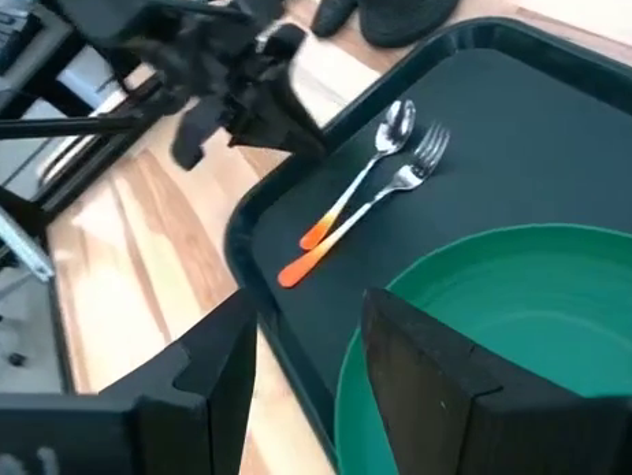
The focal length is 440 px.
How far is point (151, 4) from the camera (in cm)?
30.2
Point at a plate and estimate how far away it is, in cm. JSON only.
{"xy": [571, 296], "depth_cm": 30.4}
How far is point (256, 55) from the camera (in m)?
0.372
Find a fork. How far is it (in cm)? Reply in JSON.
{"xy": [416, 171], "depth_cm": 42.8}
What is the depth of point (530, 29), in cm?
41.0
